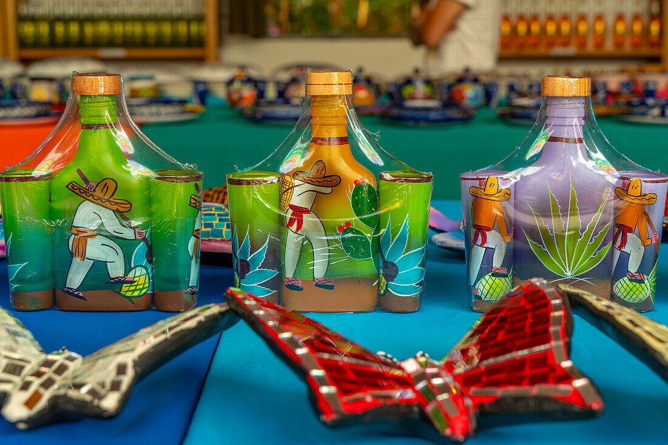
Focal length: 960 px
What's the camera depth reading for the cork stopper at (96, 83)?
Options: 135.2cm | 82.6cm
82.6cm
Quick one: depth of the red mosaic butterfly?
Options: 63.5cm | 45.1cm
63.5cm
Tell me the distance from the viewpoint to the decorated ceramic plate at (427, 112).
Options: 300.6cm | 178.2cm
178.2cm
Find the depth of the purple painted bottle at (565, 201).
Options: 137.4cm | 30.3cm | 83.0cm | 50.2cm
83.0cm
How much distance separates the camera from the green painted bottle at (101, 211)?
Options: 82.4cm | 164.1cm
82.4cm
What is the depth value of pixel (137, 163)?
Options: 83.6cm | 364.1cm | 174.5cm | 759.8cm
83.6cm
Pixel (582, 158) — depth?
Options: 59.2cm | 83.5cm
83.5cm
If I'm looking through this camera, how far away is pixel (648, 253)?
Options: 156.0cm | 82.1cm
82.1cm
